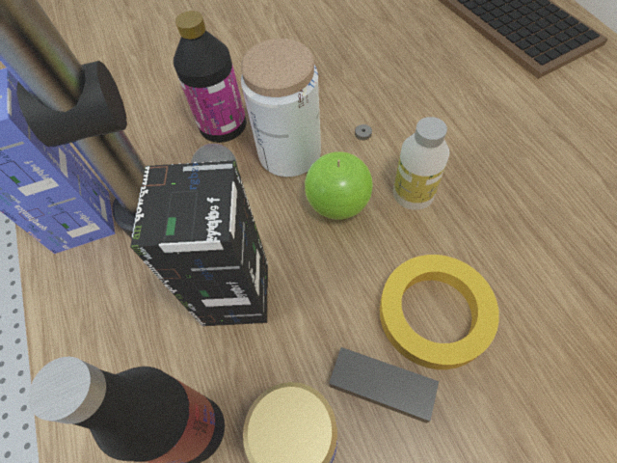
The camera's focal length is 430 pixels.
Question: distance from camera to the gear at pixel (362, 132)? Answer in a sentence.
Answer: The camera sees the gear at pixel (362, 132) at a depth of 57.3 centimeters.

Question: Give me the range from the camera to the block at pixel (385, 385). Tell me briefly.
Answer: The depth of the block at pixel (385, 385) is 40.4 centimeters.

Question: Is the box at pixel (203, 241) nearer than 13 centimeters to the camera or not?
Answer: No

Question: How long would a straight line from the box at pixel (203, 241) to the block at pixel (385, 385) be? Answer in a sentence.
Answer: The block at pixel (385, 385) lies at a distance from the box at pixel (203, 241) of about 22.6 centimeters.

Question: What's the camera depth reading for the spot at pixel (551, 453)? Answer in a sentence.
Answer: Along the camera's viewing axis, the spot at pixel (551, 453) is 38.7 centimeters out.

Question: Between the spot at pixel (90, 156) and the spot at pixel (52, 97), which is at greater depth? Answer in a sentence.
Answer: Looking at the spot at pixel (90, 156) and the spot at pixel (52, 97), the one further back is the spot at pixel (90, 156).

